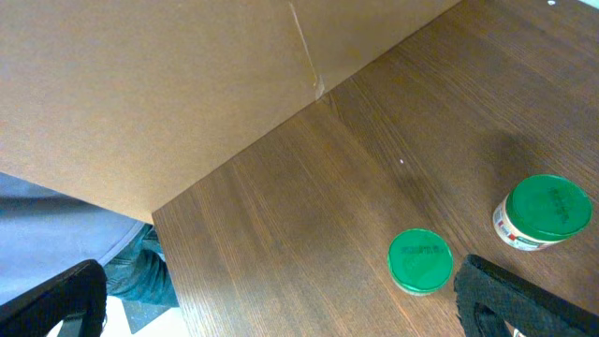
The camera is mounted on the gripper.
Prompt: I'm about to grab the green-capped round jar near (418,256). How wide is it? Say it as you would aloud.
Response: Three inches.

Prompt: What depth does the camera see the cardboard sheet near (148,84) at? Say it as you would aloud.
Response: Fifteen inches.

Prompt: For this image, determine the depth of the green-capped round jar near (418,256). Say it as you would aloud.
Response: Thirteen inches.

